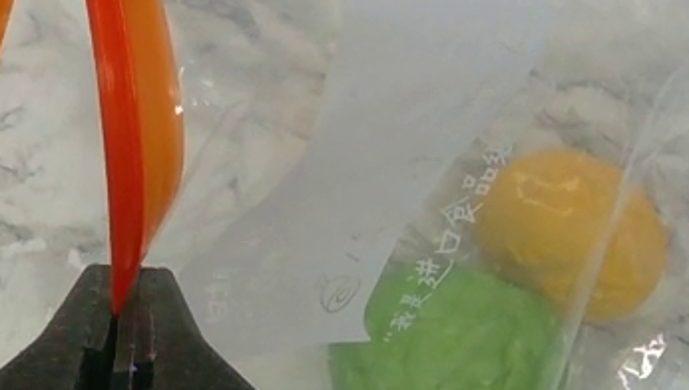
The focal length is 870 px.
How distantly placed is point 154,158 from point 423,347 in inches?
8.57

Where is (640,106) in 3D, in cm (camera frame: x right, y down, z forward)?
(10.8, -3.4, 35.3)

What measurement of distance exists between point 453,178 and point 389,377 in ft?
0.258

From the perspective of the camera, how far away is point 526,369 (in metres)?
0.318

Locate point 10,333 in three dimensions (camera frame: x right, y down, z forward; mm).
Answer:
(-146, 61, 360)

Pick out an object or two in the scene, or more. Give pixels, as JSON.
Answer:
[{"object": "clear zip-top bag", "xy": [492, 30]}]

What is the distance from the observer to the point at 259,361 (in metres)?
0.344

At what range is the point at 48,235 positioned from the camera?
1.204 ft

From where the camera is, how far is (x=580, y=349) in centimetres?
34.0

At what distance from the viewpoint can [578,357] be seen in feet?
1.114

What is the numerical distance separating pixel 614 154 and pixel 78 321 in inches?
10.63

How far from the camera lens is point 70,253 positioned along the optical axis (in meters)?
0.365

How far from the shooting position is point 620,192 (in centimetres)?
32.9

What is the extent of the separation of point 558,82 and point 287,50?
10.9 cm

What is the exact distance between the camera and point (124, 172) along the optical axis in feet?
0.368
